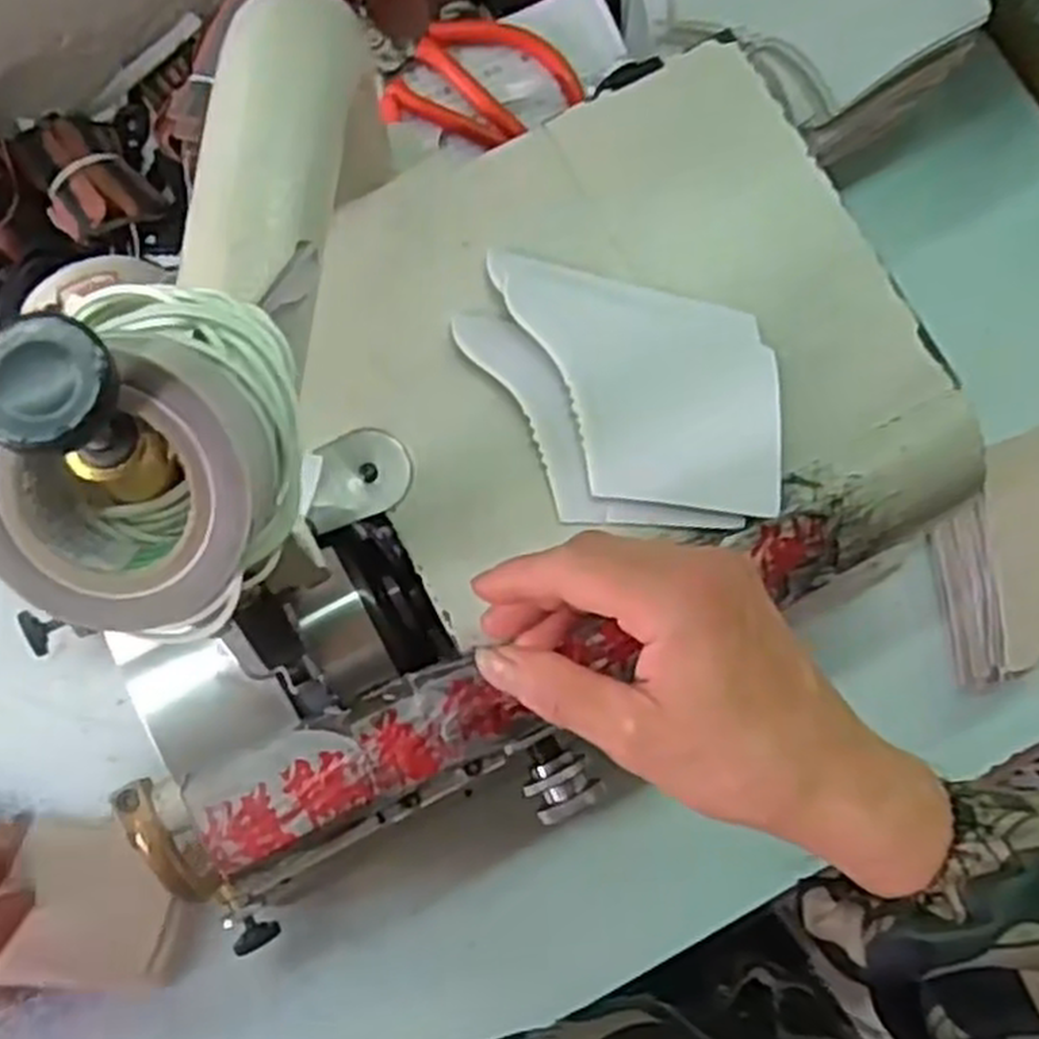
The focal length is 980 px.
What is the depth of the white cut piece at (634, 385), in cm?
38.0
